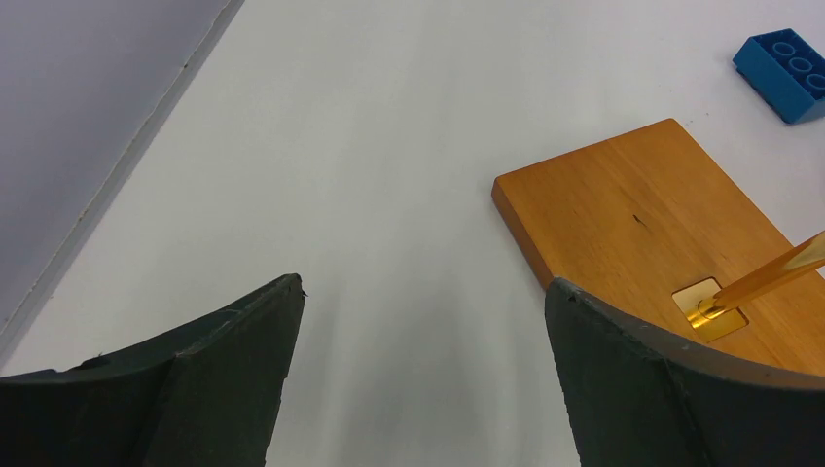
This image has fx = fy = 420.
How far ahead along the tool axis is the blue brick at <780, 63> from the TCP? Answer in centimeters.
=> 18
How big is the sideways gap from the hand to the blue brick at <780, 63>, and which way? Answer in centimeters.
=> 24 right
